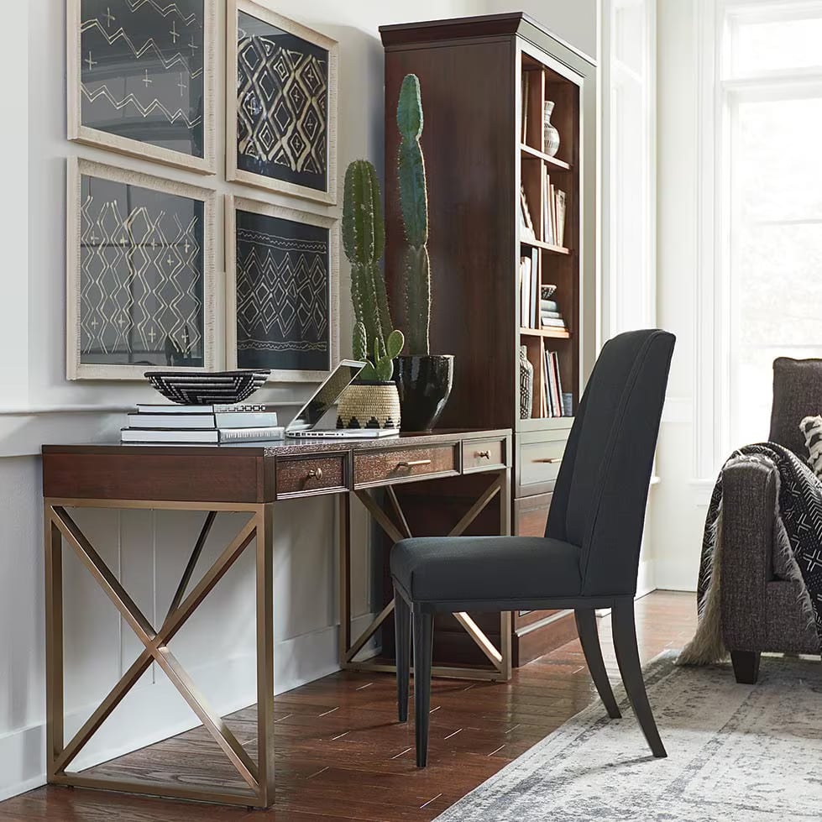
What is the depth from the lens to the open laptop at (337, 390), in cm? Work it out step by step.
Edge pixels: (285, 431), (400, 425)
True size across the line of sight ≈ 29.3 cm
Size in pixels = √((400 − 285)² + (431 − 425)²) = 115 px
Focal length ≈ 1270 px
Distance = focal length × true size ÷ size in pixels = 1270 × 29.3 ÷ 115 = 323.6 cm
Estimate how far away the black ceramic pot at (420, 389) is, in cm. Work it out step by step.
Edge pixels: (423, 355), (423, 432)
True size across the line of sight ≈ 22.8 cm
Size in pixels = 432 − 355 = 77 px
Distance = focal length × true size ÷ size in pixels = 1270 × 22.8 ÷ 77 = 376.1 cm
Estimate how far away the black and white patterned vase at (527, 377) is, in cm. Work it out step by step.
Edge pixels: (526, 346), (526, 419)
True size across the line of sight ≈ 24.3 cm
Size in pixels = 419 − 346 = 73 px
Distance = focal length × true size ÷ size in pixels = 1270 × 24.3 ÷ 73 = 422.8 cm
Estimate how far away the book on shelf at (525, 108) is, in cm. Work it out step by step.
Edge pixels: (525, 72), (524, 144)
True size across the line of sight ≈ 24.1 cm
Size in pixels = √((525 − 524)² + (144 − 72)²) = 72 px
Distance = focal length × true size ÷ size in pixels = 1270 × 24.1 ÷ 72 = 425.1 cm
